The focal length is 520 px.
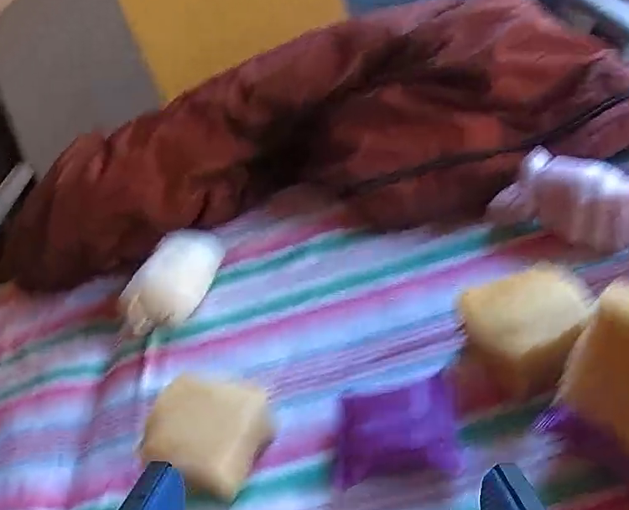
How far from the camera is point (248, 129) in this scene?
0.41 m

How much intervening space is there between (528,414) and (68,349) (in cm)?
35.6

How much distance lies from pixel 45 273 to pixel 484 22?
1.426 feet

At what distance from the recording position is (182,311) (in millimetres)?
352

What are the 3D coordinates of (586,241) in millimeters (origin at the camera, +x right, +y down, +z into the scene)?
(166, -13, 286)

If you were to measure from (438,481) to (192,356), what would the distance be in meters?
0.19

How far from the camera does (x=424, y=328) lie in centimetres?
29.4

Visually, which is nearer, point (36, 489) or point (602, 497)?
point (602, 497)

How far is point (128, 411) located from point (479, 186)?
283mm

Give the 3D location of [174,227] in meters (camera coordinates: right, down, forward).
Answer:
(-0.116, -0.025, 0.420)

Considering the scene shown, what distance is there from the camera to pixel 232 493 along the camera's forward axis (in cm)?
23.9

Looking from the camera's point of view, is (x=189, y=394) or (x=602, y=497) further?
(x=189, y=394)

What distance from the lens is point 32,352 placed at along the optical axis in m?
0.41

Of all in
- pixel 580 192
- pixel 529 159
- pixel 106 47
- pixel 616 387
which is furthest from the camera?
pixel 106 47

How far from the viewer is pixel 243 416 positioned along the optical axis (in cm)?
24.4

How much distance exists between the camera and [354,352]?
0.30 meters

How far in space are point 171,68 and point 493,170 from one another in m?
0.73

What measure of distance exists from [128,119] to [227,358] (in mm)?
771

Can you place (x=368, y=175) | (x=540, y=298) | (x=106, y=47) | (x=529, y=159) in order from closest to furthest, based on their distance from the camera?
(x=540, y=298) < (x=529, y=159) < (x=368, y=175) < (x=106, y=47)

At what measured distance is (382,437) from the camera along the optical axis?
222 millimetres

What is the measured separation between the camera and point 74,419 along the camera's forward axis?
0.34 m

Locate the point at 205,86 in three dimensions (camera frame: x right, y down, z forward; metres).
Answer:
(-0.090, -0.141, 0.405)

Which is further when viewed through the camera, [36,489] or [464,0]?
[464,0]
